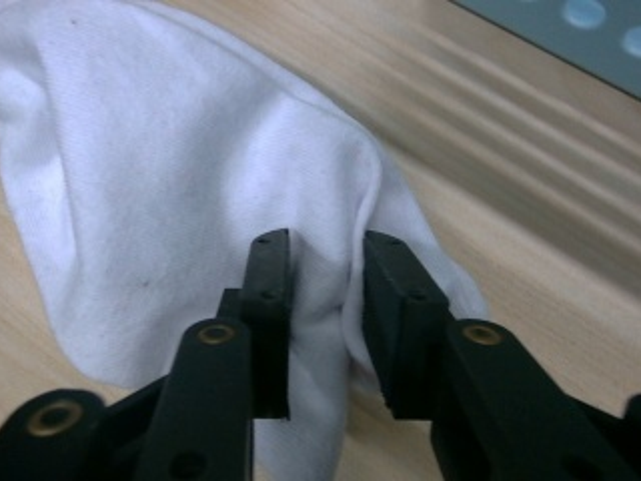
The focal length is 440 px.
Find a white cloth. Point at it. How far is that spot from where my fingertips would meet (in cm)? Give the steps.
Where the fingertips would meet: at (322, 265), depth ≈ 11.2 cm
White cloth: at (177, 151), depth ≈ 10.3 cm
Forward = object depth − fingertip depth = 10.3 − 11.2 = -0.9 cm
Right of the fingertips ≈ -3.5 cm
Down from the fingertips ≈ -2.7 cm
Total distance = √(forward² + right² + down²) = √((-0.9)² + (-3.5)² + (-2.7)²) = 4.5 cm
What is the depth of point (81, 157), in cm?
10.0
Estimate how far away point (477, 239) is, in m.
0.123
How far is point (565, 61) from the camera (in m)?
0.120
